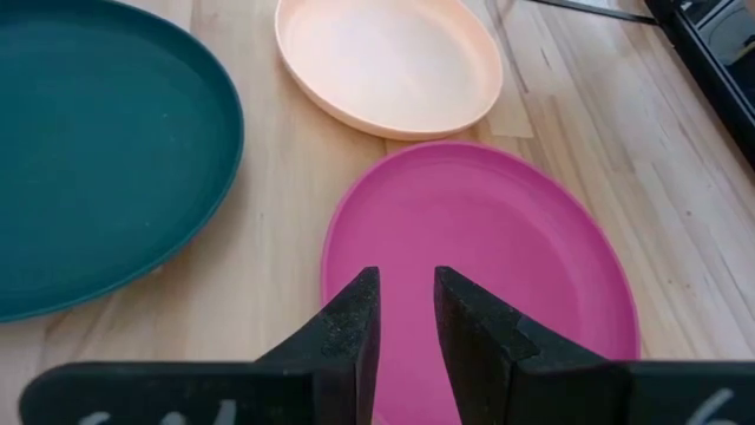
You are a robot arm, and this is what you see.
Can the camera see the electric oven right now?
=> no
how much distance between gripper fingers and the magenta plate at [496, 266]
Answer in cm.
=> approximately 15.7 centimeters
